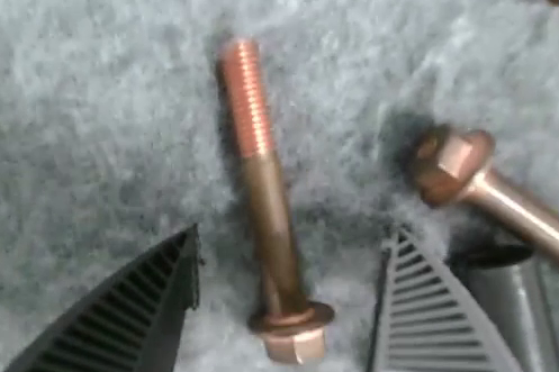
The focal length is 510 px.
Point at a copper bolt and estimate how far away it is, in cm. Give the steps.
Location: (263, 203)
Opposite edges: (218, 64), (303, 361)
Apparent span = sqrt((303 - 218)^2 + (361 - 64)^2) = 309 px
True span ≈ 7.1 cm
Distance from the camera = focal length * true span / apparent span = 510 * 7.1 / 309 = 11.7 cm
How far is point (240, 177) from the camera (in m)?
0.12
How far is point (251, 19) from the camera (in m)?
0.12
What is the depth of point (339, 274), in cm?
12.4
